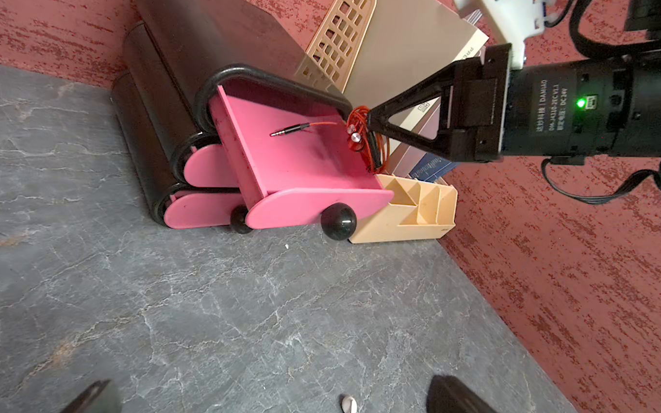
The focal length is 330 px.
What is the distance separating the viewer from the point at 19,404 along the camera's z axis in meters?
0.172

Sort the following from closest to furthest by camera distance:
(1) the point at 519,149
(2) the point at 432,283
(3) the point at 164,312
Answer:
1. (1) the point at 519,149
2. (3) the point at 164,312
3. (2) the point at 432,283

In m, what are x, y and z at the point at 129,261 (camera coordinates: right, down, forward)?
(-0.189, 0.048, 0.279)

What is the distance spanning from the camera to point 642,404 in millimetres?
648

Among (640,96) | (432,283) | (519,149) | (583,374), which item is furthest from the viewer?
(583,374)

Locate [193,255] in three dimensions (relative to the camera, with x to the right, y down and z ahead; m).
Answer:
(-0.148, 0.049, 0.330)

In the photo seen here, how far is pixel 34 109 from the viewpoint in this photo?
31.7 cm

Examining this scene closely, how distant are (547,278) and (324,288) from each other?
1.686 ft

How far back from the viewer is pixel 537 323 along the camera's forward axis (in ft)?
2.402

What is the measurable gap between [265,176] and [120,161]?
0.215m

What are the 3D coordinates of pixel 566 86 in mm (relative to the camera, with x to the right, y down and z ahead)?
(137, -67, 224)

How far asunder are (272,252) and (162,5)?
10.99 inches

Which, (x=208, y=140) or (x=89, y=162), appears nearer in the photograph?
(x=208, y=140)

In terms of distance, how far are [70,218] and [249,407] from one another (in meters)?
0.227

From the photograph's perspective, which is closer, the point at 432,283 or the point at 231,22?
the point at 231,22

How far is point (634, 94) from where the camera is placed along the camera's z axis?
210mm

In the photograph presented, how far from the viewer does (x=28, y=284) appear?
0.214 metres

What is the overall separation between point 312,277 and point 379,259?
6.79 inches

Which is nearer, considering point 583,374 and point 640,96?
point 640,96

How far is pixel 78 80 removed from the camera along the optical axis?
0.413 m

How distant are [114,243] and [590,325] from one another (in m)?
0.800

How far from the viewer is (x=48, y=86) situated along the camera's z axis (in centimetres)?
35.2

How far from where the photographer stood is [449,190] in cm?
74.2
